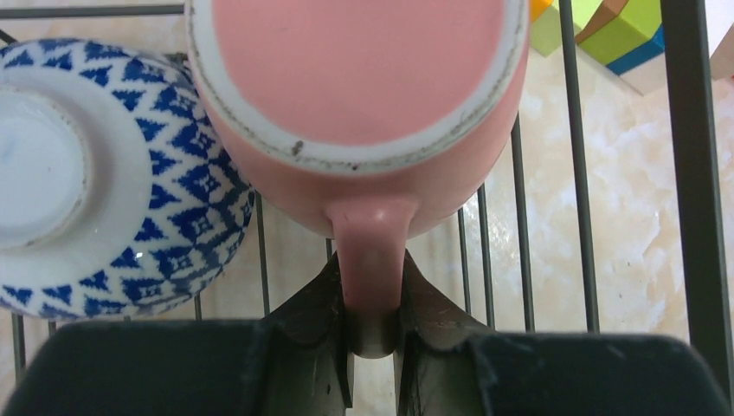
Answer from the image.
Q1. How much depth separates the spot at pixel (344, 30) from the spot at pixel (647, 153)? No need to be exact.
A1. 14 centimeters

Q2. Compare the depth of the spot at pixel (299, 205) and the spot at pixel (5, 174). Which is farther?
A2. the spot at pixel (5, 174)

Q3. What's the distance to the spot at pixel (279, 101) from the camera position? No need to be exact.
A3. 6 centimeters

Q4. is the spot at pixel (5, 211) closer than 22 centimeters to the camera
Return a boolean.
A4. true

